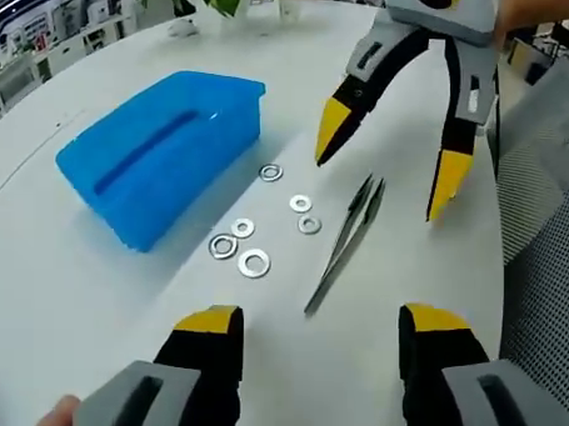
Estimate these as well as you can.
i need the depth for the surface at (x=475, y=235)
Reply in plain English. Answer: Along the camera's viewing axis, the surface at (x=475, y=235) is 166 millimeters out.
i need the depth for the surface at (x=113, y=168)
Reply in plain English. Answer: Along the camera's viewing axis, the surface at (x=113, y=168) is 216 millimeters out.
i need the depth for the surface at (x=193, y=280)
Reply in plain English. Answer: Along the camera's viewing axis, the surface at (x=193, y=280) is 154 millimeters out.
i need the depth for the surface at (x=300, y=232)
Reply in plain English. Answer: Along the camera's viewing axis, the surface at (x=300, y=232) is 176 millimeters out.
